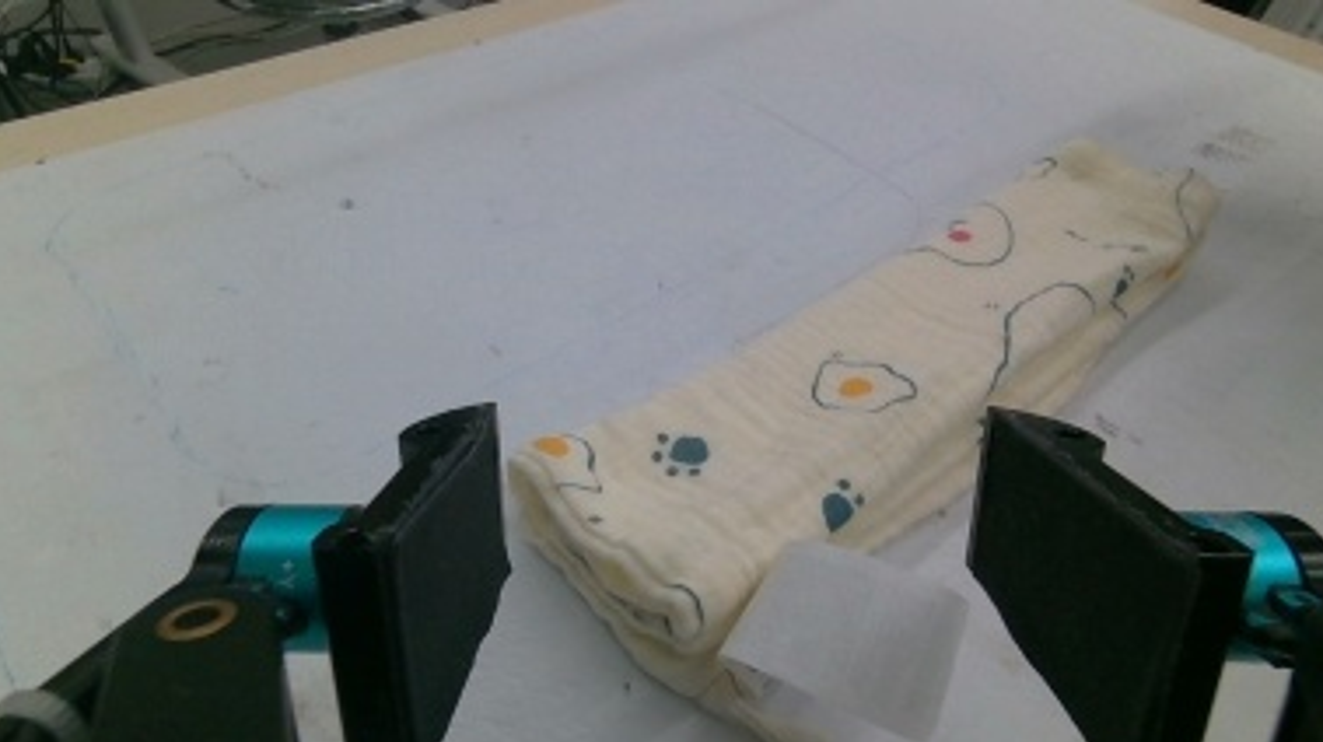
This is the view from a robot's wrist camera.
### To centre the cloth at (869, 404) in a zoomed-in view, which direction should the image itself be dragged, right or left?
left

### Sorting the image centre and the cloth at (869, 404) by x descending, which comes first, the object or the centre?
the object

